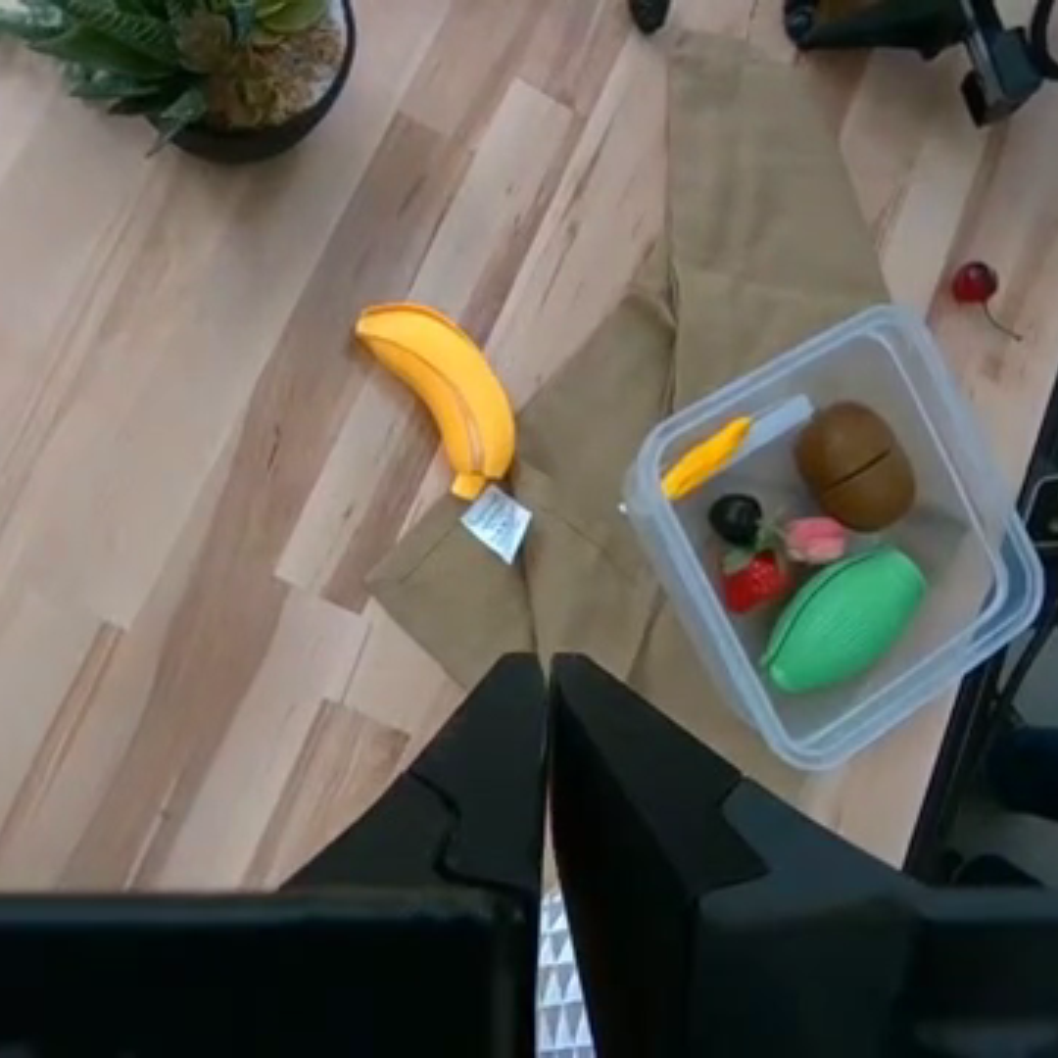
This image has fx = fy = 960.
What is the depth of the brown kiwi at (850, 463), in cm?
47.6
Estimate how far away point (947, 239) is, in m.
0.551
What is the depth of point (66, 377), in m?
0.411
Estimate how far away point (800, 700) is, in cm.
46.8
